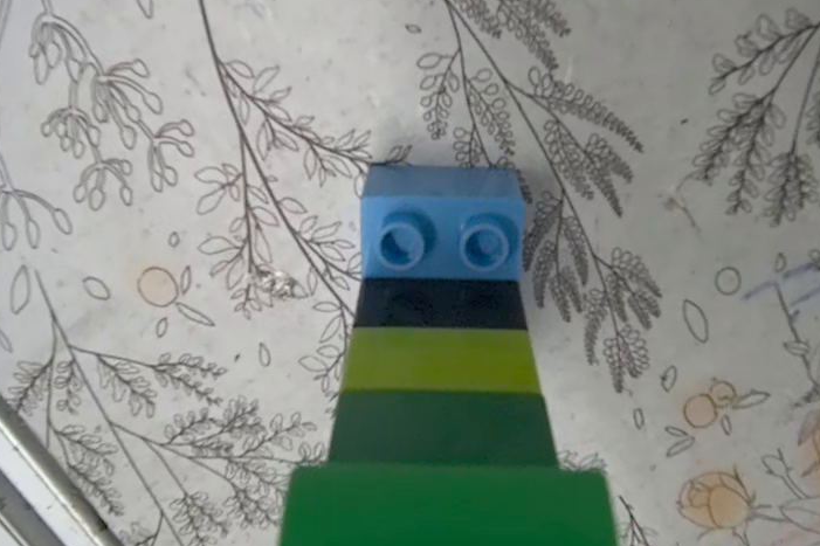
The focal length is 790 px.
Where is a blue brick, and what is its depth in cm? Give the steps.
Location: (440, 218)
Edges: (360, 221), (523, 224)
Size in the image = √((523 − 360)² + (224 − 221)²) = 163 px
Physical size ≈ 3.1 cm
Distance = focal length × physical size ÷ size in the image = 790 × 3.1 ÷ 163 = 15.0 cm
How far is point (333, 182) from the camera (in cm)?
17.0
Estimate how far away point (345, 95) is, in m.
0.16
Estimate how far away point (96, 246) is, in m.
0.17
